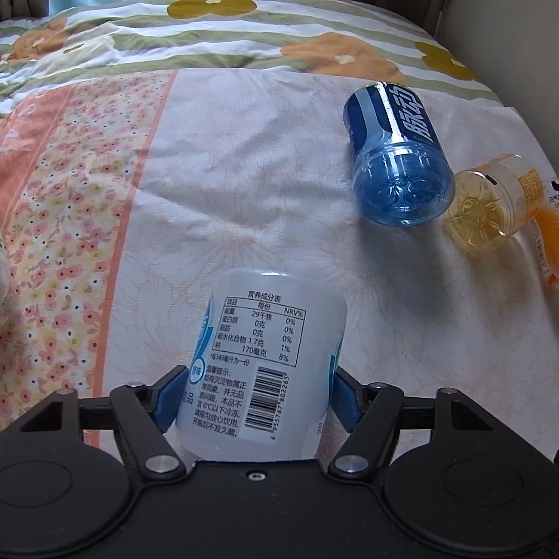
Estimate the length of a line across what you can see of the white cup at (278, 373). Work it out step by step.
Physical span ≈ 5.3 cm
Endpoints: (193, 356), (333, 384)
Apparent span = √((333 - 193)² + (384 - 356)²) = 143 px
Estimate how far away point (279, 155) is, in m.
0.21
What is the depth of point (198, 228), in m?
0.19
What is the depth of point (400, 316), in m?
0.18
